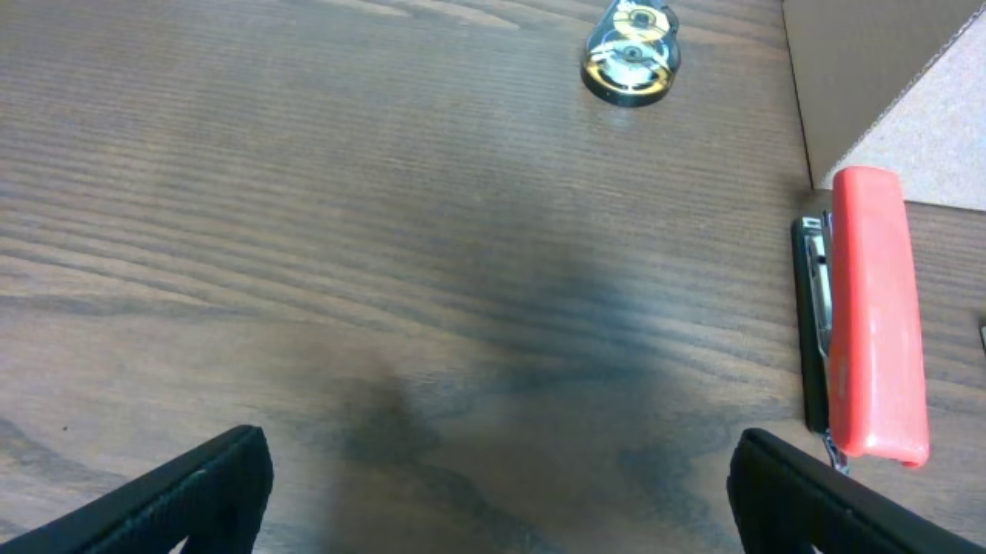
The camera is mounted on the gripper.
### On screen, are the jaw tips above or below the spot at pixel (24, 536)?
In the image, the jaw tips are above the spot at pixel (24, 536).

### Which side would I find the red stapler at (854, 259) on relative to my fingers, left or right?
Hmm, right.

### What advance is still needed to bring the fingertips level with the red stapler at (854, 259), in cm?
8.0 cm along the approach axis.

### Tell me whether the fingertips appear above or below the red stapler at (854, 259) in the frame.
In the frame, the fingertips are below the red stapler at (854, 259).

